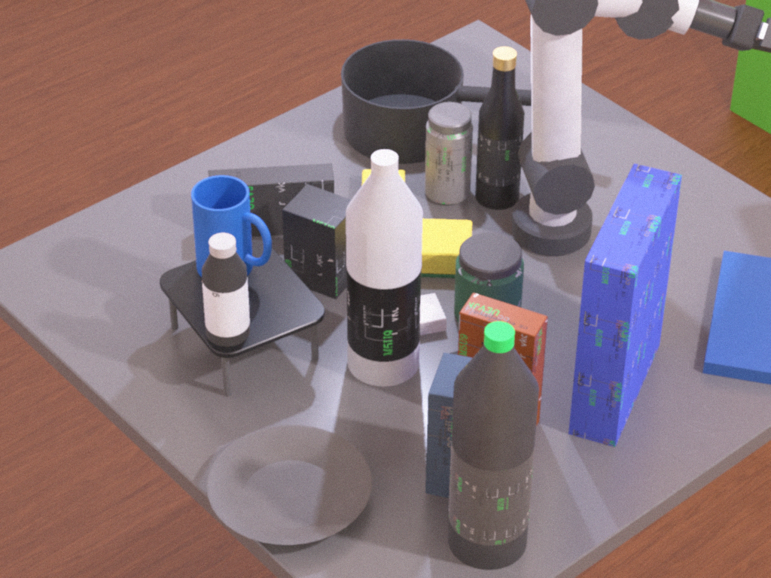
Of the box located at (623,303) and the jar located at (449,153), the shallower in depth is the box.
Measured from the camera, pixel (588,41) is 4.36 m away.
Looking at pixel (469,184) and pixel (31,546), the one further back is pixel (31,546).
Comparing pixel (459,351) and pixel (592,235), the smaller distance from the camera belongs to pixel (459,351).
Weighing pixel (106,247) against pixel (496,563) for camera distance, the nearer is pixel (496,563).
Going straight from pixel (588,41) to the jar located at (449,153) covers 1.92 m.
